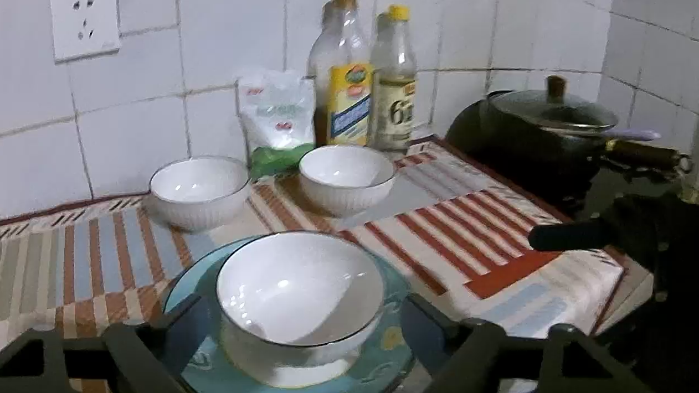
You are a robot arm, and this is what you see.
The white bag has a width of 10.2cm.
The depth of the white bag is 57.8cm.
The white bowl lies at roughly 31.5cm from the camera.
